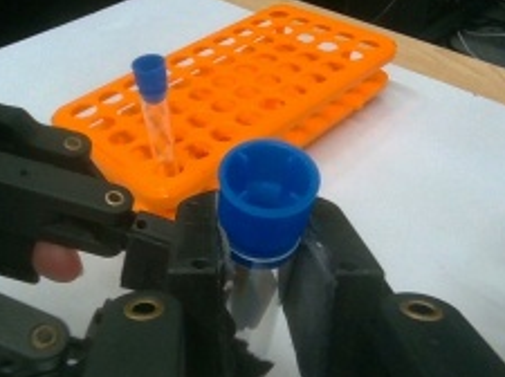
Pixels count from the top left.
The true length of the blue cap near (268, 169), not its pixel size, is 1.9 cm.
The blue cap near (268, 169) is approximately 1.3 cm in width.
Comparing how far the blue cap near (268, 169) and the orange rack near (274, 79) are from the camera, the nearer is the blue cap.
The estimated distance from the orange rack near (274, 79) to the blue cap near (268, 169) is 29.1 cm.
